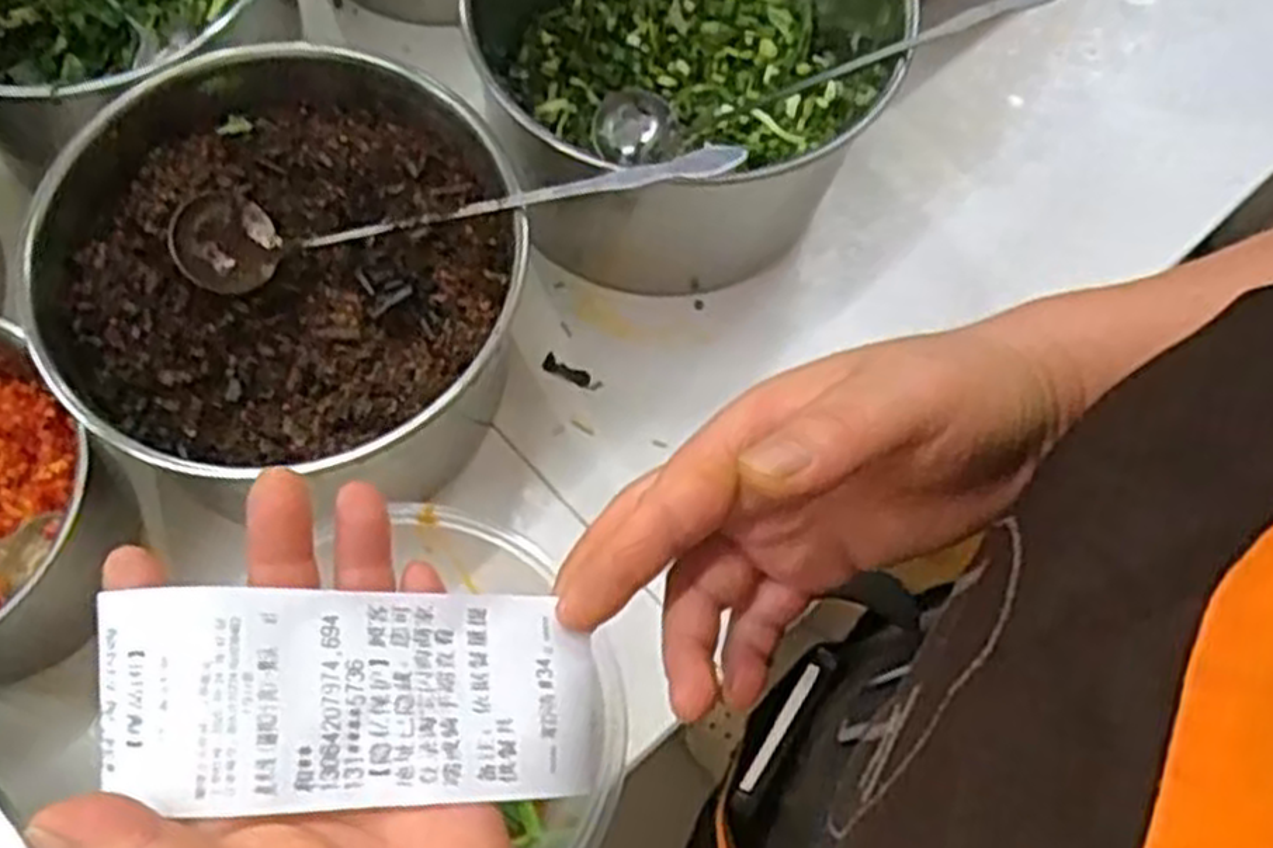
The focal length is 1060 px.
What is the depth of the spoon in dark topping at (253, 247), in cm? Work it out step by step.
Endpoints: (174, 218), (739, 166)
Physical size ~ 25.2 cm
Size in the image = sqrt((739 - 174)**2 + (218 - 166)**2) = 567 px
Depth = focal length * physical size / size in the image = 1060 * 25.2 / 567 = 47.1 cm
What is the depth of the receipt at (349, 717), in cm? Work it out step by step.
Endpoints: (99, 701), (599, 701)
Physical size ~ 13.3 cm
Size in the image = 599 - 99 = 500 px
Depth = focal length * physical size / size in the image = 1060 * 13.3 / 500 = 28.2 cm
